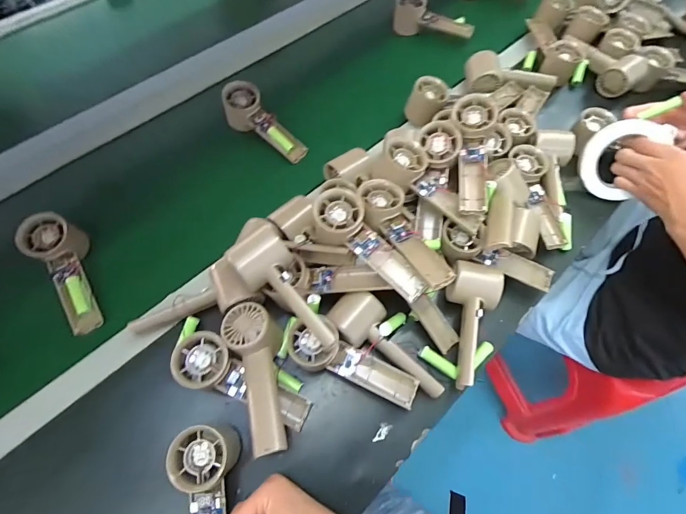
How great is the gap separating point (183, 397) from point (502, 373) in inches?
34.42

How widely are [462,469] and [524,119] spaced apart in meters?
1.100

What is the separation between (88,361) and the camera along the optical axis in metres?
0.443

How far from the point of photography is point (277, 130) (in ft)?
1.919

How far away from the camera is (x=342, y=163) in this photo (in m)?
0.525

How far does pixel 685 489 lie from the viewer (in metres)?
1.079

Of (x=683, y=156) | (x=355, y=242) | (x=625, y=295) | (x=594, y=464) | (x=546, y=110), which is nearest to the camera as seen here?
(x=355, y=242)

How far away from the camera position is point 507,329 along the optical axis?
0.486 m

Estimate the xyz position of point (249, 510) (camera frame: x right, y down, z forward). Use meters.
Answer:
(-0.086, 0.234, 0.338)

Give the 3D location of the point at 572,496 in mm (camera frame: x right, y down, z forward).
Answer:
(658, 685, 1050)

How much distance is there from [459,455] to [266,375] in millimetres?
1070

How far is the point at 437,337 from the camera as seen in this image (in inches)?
17.83

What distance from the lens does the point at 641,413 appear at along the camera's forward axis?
113.3cm

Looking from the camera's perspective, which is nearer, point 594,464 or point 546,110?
point 546,110

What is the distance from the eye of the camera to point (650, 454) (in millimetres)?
1105

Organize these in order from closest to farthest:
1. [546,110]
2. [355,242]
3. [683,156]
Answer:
[355,242] < [683,156] < [546,110]

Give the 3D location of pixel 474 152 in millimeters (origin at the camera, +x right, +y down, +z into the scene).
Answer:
(174, -140, 485)

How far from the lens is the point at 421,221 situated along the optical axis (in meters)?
0.498

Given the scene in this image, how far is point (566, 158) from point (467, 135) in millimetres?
204

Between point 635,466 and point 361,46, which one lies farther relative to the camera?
point 635,466

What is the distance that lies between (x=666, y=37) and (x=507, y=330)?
760mm

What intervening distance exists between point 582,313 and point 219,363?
0.646 metres

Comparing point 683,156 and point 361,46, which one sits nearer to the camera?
point 683,156
